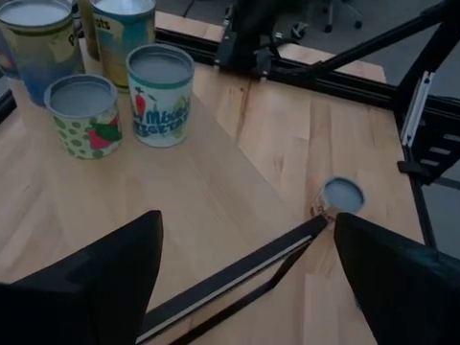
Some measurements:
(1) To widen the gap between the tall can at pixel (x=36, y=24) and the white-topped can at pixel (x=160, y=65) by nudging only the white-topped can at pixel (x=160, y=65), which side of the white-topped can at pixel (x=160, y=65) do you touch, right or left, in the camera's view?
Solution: left
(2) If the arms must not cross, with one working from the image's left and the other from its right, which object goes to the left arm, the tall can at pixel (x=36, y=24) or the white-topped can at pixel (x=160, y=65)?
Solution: the tall can
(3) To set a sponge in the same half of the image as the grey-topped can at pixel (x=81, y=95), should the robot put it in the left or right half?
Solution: left
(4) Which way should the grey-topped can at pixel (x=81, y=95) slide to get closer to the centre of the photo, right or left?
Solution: right
